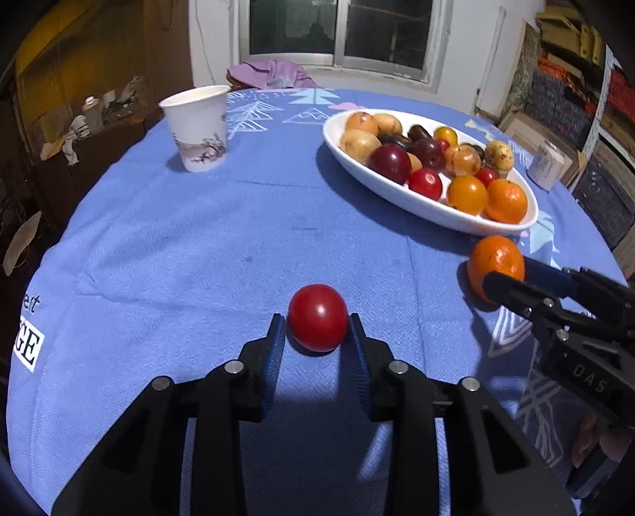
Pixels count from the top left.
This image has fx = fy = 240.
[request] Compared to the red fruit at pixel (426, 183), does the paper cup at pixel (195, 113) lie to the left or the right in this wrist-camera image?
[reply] Left.
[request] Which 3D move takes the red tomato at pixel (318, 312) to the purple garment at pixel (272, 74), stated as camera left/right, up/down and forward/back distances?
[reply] Left: 17.7 cm, up: 81.7 cm, forward: 69.7 cm.
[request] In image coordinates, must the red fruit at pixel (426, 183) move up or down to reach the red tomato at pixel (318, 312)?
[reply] Down.
